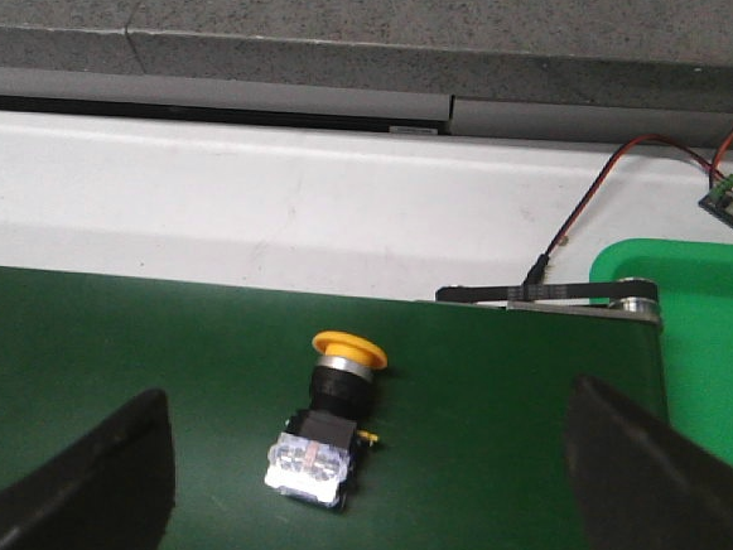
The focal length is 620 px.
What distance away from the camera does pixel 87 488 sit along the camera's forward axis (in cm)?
8.1

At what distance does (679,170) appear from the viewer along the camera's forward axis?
0.455m

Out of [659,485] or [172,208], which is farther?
[172,208]

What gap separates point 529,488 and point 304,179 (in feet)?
0.905

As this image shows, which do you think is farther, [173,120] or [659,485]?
[173,120]

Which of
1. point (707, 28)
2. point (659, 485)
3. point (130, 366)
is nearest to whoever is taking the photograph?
point (659, 485)

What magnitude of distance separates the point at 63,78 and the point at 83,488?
1.593 feet

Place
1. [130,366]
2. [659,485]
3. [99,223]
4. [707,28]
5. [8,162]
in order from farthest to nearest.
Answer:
1. [8,162]
2. [99,223]
3. [707,28]
4. [130,366]
5. [659,485]

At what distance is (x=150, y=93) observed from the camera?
491 mm

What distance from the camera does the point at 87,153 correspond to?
49.1cm

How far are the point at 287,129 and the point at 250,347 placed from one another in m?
0.228

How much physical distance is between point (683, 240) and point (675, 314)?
1.85 inches

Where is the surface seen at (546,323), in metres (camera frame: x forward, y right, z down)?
(0.325, 0.094, 0.025)

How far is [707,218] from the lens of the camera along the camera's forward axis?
43.2cm

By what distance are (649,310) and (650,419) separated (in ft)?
0.834

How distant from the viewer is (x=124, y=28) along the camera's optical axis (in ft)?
1.392

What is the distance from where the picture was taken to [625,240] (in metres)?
0.390

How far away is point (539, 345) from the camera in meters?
0.320

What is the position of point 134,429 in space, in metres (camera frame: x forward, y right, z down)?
(0.096, -0.035, 0.023)

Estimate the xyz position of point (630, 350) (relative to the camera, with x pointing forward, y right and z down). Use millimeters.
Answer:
(315, 132, 38)

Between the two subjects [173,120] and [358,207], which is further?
[173,120]

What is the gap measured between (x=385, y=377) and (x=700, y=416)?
7.48 inches

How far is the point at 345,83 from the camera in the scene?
43.5 centimetres
